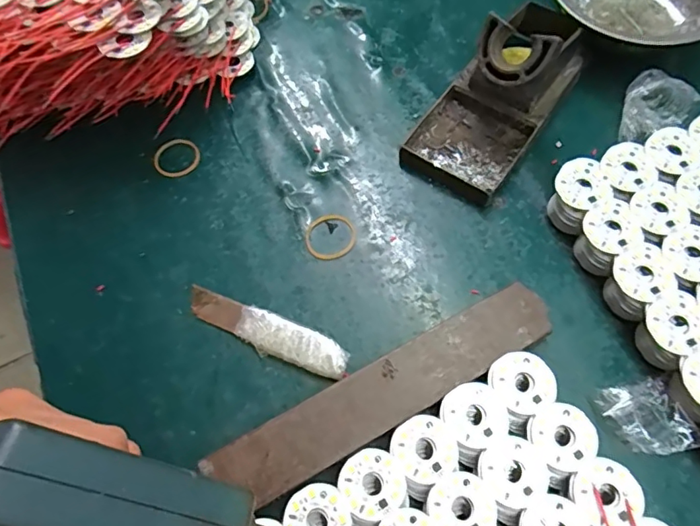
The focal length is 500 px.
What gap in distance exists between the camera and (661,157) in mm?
299

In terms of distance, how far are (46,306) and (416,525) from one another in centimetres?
24.9

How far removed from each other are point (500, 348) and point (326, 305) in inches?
4.06

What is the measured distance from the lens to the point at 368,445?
0.823 feet

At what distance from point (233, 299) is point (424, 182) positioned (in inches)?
5.77

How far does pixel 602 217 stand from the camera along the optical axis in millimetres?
287

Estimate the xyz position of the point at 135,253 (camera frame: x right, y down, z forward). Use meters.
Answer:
(-0.138, -0.006, 0.317)

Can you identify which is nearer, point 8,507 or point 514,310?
point 8,507

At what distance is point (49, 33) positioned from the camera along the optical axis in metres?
0.28

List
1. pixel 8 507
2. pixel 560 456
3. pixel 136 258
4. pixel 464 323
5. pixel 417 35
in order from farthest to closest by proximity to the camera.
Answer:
1. pixel 417 35
2. pixel 136 258
3. pixel 464 323
4. pixel 560 456
5. pixel 8 507

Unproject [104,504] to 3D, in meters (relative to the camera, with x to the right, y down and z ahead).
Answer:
(-0.069, 0.068, 0.139)

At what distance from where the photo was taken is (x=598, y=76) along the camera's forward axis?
352 mm

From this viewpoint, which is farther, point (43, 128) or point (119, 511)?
point (43, 128)

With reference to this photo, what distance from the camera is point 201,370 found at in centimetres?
28.6

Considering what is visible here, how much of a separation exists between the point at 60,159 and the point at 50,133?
0.060 feet

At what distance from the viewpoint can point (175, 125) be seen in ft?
1.15

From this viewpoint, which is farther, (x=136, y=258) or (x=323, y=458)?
(x=136, y=258)

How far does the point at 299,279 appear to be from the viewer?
30.8 centimetres

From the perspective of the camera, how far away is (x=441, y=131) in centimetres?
34.2

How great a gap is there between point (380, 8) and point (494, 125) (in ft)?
0.49

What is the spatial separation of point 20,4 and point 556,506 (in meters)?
0.39

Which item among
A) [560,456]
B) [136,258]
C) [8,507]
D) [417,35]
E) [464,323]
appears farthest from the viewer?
[417,35]

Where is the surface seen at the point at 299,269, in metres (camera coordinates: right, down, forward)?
(-0.032, 0.004, 0.311)
